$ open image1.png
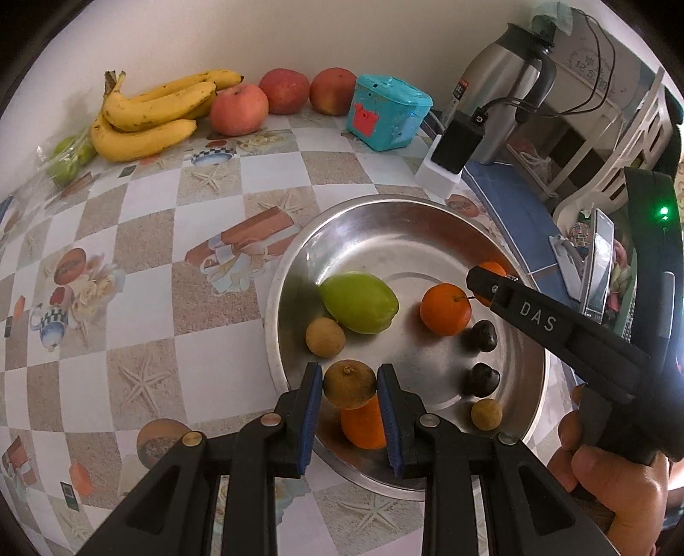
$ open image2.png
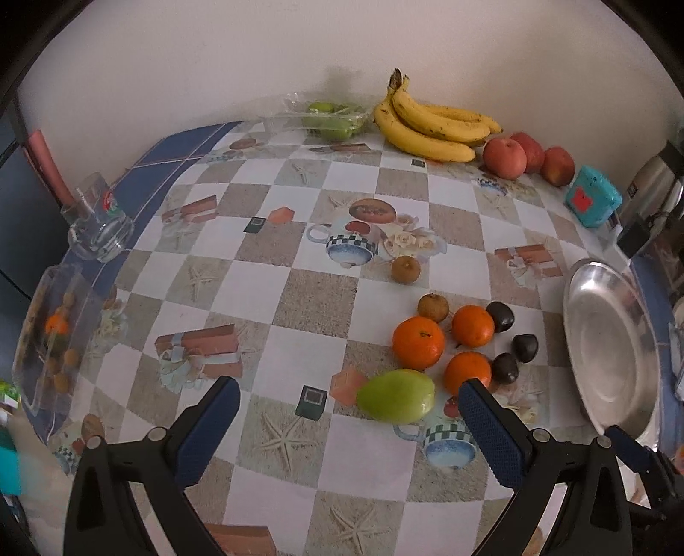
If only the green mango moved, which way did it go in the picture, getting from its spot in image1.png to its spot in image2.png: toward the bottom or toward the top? Toward the bottom
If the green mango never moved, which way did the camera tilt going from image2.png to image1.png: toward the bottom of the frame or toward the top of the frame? Toward the bottom of the frame
